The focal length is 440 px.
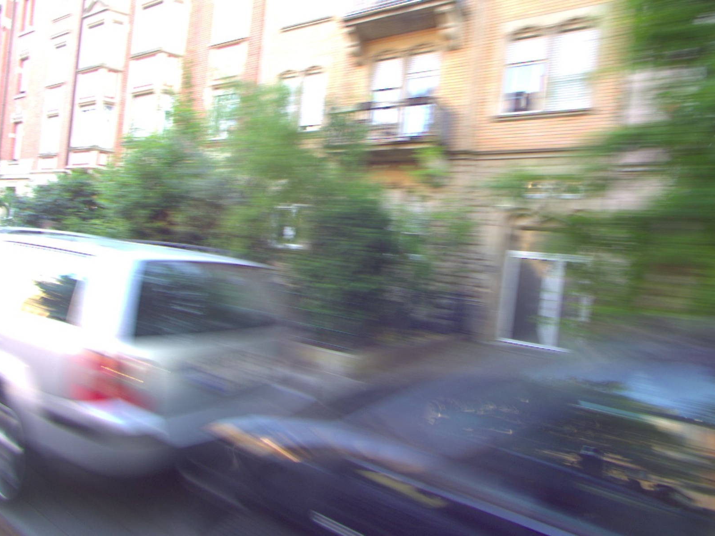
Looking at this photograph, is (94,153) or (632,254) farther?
(94,153)

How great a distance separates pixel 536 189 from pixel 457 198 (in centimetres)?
750

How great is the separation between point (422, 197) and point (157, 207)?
5526 millimetres

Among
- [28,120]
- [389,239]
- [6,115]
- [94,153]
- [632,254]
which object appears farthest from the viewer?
[6,115]

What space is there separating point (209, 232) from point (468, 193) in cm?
657

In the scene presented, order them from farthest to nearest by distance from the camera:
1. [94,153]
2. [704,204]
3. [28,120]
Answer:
[28,120] > [94,153] > [704,204]

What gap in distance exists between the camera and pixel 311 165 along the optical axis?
6250mm

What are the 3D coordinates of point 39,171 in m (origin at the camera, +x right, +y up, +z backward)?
(-16.66, 4.87, -23.42)

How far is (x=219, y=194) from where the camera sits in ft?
25.0

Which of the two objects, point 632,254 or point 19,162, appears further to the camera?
point 19,162

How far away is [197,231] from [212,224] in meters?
0.34

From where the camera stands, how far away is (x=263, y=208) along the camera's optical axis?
6361 mm

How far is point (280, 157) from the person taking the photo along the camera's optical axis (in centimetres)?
590

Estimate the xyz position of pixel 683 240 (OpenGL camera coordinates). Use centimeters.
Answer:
(284, 23, -382)

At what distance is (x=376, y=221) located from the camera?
258 inches

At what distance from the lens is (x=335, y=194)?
6188 mm

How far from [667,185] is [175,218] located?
7.03 m

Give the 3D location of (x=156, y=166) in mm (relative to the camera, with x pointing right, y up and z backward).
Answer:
(-3647, 1768, -8065)

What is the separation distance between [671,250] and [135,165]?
8425 mm

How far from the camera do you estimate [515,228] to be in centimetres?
1088

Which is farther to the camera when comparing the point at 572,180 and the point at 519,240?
the point at 519,240

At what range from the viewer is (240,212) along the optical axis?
23.3 ft

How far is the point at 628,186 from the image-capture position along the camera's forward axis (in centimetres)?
397
